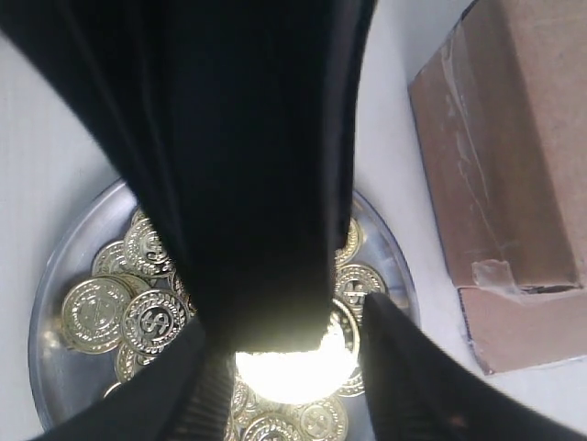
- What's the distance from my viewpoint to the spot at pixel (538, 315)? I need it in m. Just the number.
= 0.274
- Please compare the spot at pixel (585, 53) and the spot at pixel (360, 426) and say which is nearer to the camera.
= spot at pixel (585, 53)
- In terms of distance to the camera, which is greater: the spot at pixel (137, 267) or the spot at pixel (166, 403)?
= spot at pixel (137, 267)
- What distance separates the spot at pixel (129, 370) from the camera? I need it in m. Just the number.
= 0.232
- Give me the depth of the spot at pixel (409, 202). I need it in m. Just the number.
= 0.277
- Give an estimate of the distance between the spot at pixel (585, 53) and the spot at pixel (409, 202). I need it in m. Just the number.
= 0.119
